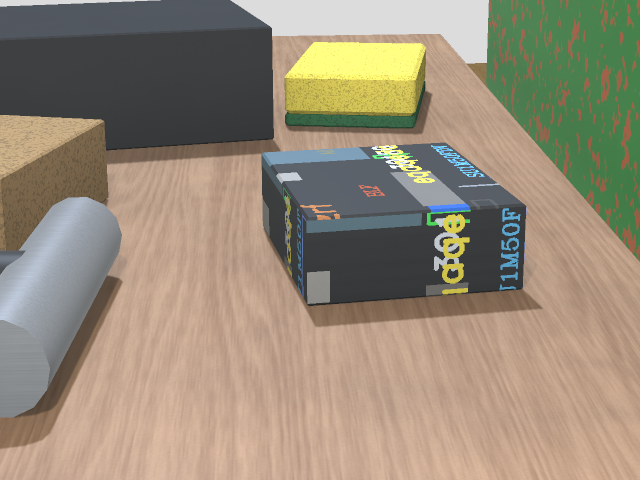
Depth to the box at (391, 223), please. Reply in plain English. The camera is 40.2 centimetres from the box at (391, 223).
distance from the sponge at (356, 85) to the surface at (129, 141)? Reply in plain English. Somewhere around 11.4 centimetres.
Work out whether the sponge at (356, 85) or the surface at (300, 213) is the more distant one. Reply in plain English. That would be the sponge at (356, 85).
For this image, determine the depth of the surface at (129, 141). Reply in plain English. That's 59.9 centimetres.
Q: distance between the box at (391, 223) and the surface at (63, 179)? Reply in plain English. That's roughly 13.9 centimetres.
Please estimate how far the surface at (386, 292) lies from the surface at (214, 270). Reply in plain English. Roughly 6.4 centimetres.
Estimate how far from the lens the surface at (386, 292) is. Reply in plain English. It's about 40.9 centimetres away.
